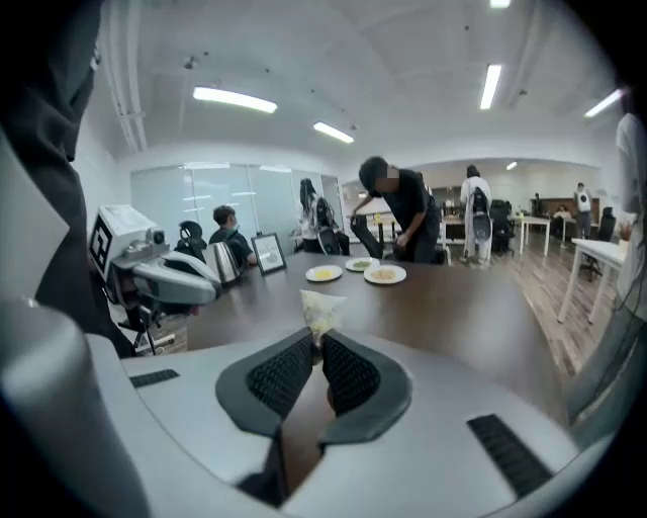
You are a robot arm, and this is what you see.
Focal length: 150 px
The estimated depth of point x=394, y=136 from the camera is 135 inches.
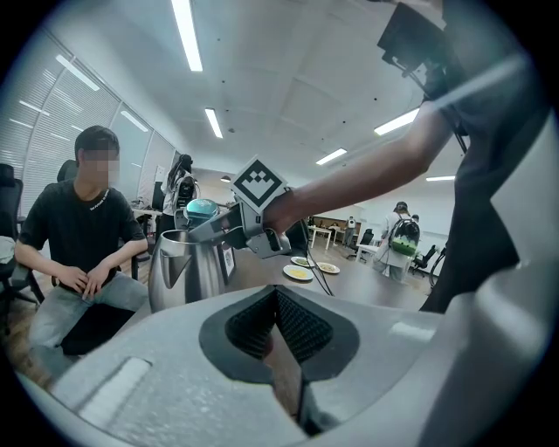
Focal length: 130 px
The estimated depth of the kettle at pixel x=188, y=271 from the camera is 7 inches.
